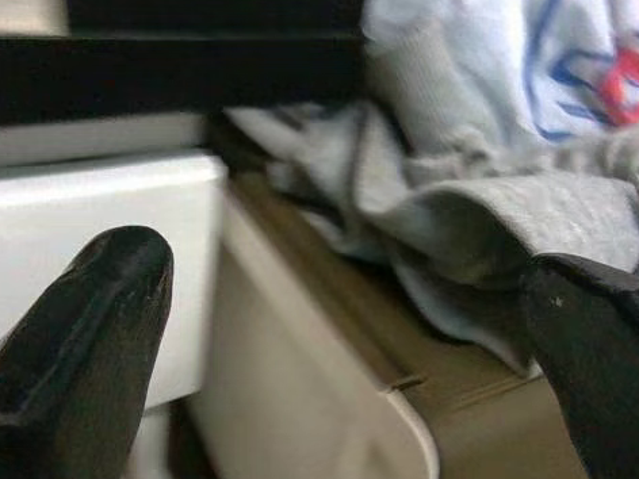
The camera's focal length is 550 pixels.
which of the point at [603, 87] and the point at [286, 41] does the camera see from farther away
Answer in a sentence.

Depth comparison of the point at [603, 87] and the point at [286, 41]: the farther is the point at [603, 87].

which of the point at [567, 375] and the point at [492, 106] does the camera see from farther away
Answer in a sentence.

Depth comparison of the point at [567, 375] and the point at [492, 106]: the farther is the point at [492, 106].

which of the point at [475, 420] and the point at [77, 145] does the camera see from farther away
Answer in a sentence.

Depth comparison of the point at [475, 420] and the point at [77, 145]: the farther is the point at [77, 145].

How far back from the lens is the point at [108, 441]? Answer in a sentence.

The point at [108, 441] is at a depth of 7.3 centimetres.

Estimate how far the point at [567, 375] lies from the point at [492, 106] in the physical scene. Answer in a sentence.

Taking depth into account, the point at [492, 106] and the point at [567, 375] are 21.2 centimetres apart.

Tell me the distance between the point at [603, 87] and the point at [286, 41]. Answer in a sentence.

The 3D distance between the point at [603, 87] and the point at [286, 41] comes to 19.2 centimetres.

